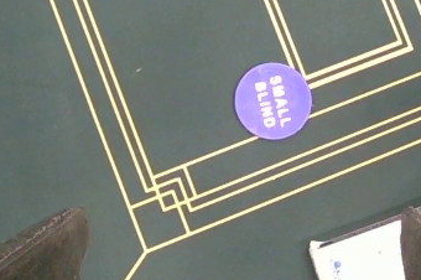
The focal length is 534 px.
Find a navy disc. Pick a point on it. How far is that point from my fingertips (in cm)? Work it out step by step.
Where the fingertips would meet: pixel (243, 220), depth ~ 14.8 cm
Navy disc: pixel (271, 99), depth ~ 32.7 cm
Ahead = object depth - fingertip depth = 32.7 - 14.8 = 17.9 cm
Right of the fingertips ~ 0.8 cm
Down from the fingertips ~ -4.4 cm
Straight-line distance = sqrt(ahead**2 + right**2 + down**2) = sqrt(17.9**2 + 0.8**2 + (-4.4)**2) = 18.5 cm
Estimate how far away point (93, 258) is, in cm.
31.5
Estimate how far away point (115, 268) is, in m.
0.316
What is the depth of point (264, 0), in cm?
33.4
